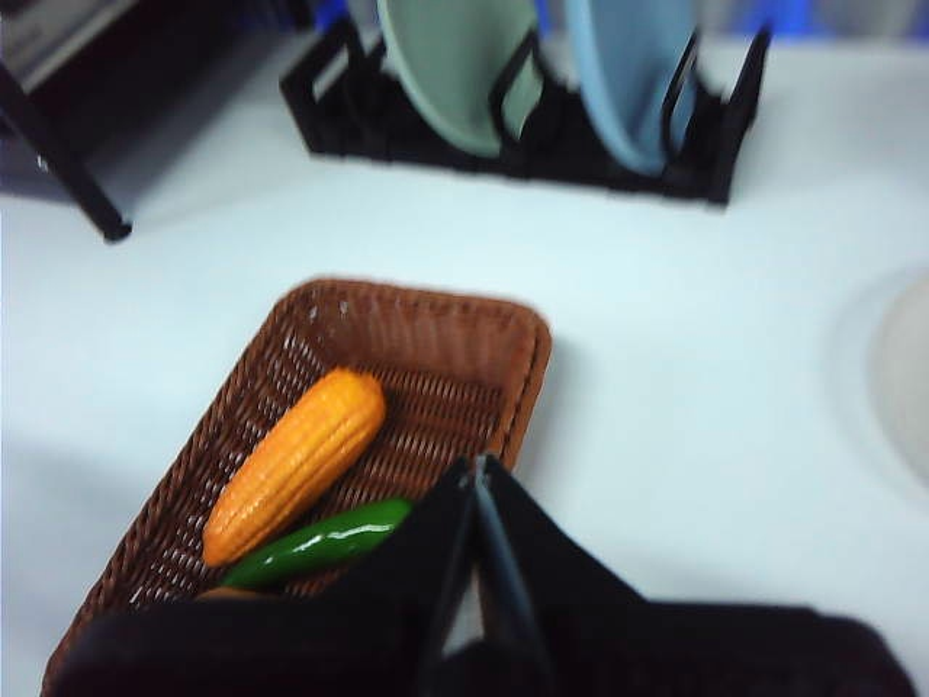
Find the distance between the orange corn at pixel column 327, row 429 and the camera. roughly 38.5 cm
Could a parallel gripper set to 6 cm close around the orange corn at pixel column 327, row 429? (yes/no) yes
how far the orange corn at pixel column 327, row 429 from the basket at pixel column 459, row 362 roughly 10.2 cm
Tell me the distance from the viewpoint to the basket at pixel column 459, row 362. roughly 44.1 cm
